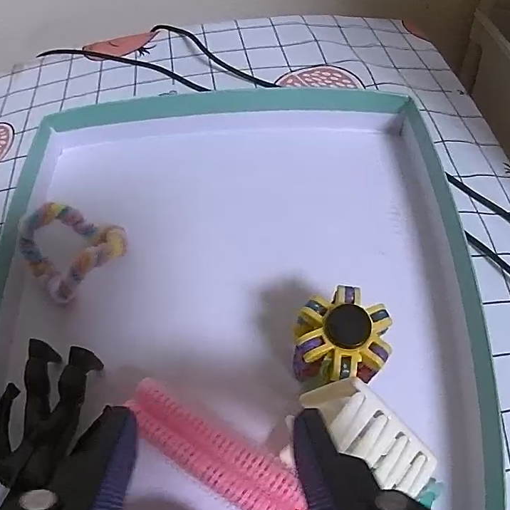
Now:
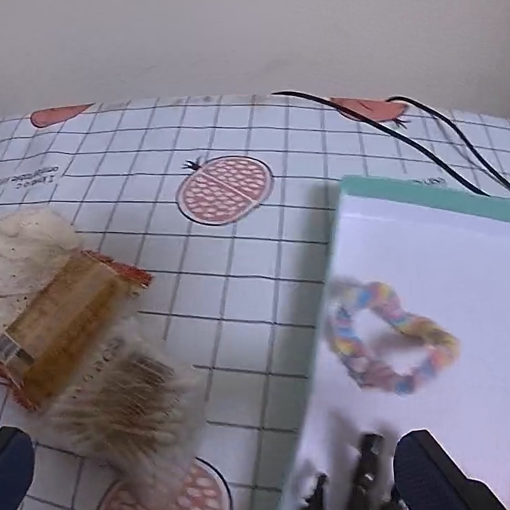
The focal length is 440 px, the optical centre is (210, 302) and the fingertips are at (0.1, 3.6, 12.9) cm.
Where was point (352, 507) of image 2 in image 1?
[28, 410]
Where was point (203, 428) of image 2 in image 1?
out of view
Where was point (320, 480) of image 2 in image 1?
[8, 389]
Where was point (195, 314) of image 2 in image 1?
out of view
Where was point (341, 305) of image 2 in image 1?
[19, 232]
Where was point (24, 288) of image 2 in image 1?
out of view
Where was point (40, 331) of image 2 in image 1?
out of view
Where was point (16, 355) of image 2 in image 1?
out of view
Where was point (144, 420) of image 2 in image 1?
out of view
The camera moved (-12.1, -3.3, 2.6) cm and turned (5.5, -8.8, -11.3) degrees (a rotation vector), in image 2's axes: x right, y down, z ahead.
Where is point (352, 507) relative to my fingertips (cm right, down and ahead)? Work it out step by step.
In image 1: (28, 410)
Lens distortion: too large to triangulate
Depth by eye: about 16.1 cm
Right of the camera: about 5.9 cm
Down from the camera: about 8.5 cm
From the fingertips = (right, down, depth) - fingertips = (5.9, 8.5, 16.1) - (0.1, 3.6, 12.9) = (5.8, 4.9, 3.2) cm
Would the fingertips close on that exact spot? no
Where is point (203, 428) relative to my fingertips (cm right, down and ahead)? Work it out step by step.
In image 1: out of view, so can't triangulate
Depth by eye: about 19.4 cm
Right of the camera = (x - centre x) * depth / focal length = (203 - 210) * 19.4 / 440 = -0.3 cm
Down from the camera = (y - centre y) * depth / focal length = (428 - 302) * 19.4 / 440 = 5.6 cm
From the fingertips = (right, down, depth) - fingertips = (-0.3, 5.6, 19.4) - (0.1, 3.6, 12.9) = (-0.4, 2.0, 6.5) cm
Would the fingertips close on that exact spot? no
